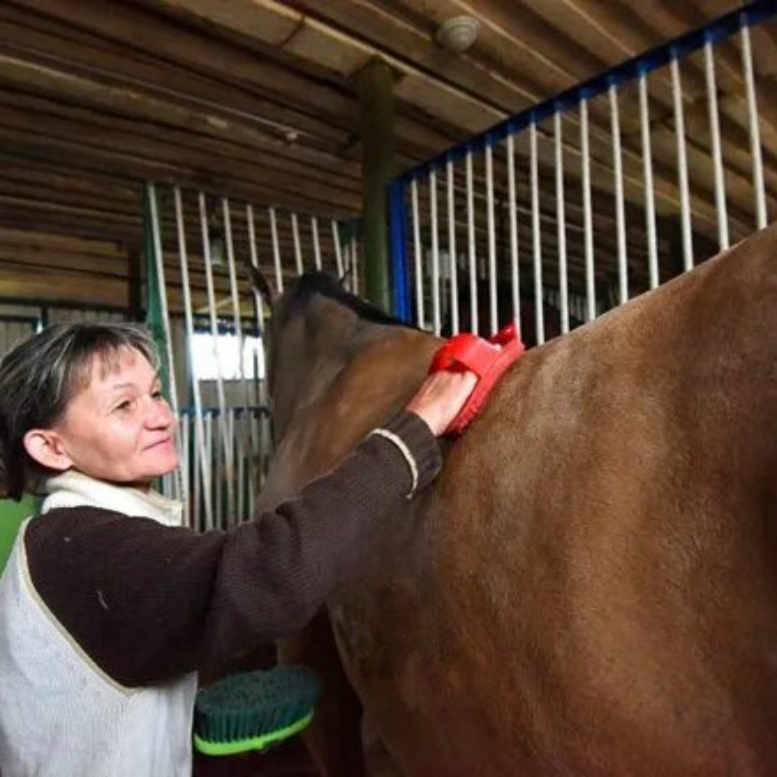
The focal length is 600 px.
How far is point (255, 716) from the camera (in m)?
1.185
